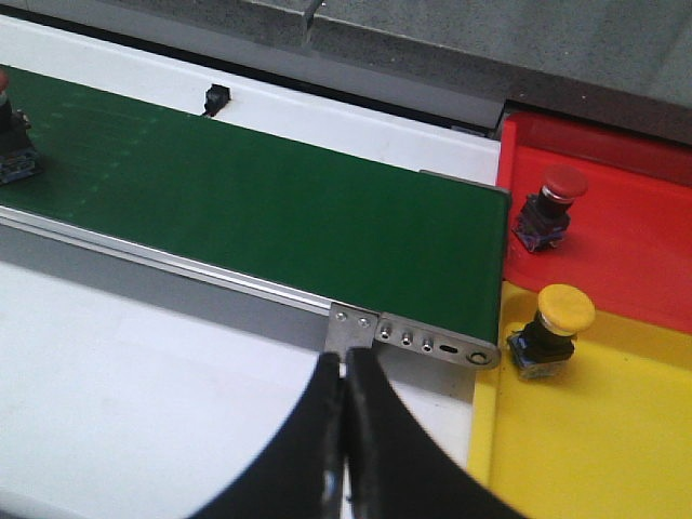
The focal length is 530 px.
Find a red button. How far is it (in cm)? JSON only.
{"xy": [563, 178], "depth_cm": 44.1}
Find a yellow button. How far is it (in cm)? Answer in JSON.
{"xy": [568, 310], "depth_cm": 35.1}
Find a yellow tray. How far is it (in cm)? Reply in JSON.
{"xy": [589, 442], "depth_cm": 37.1}
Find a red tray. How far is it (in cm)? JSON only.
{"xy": [625, 249], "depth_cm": 50.3}
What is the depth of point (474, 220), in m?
0.412
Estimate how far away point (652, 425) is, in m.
0.384
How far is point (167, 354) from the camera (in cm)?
38.7
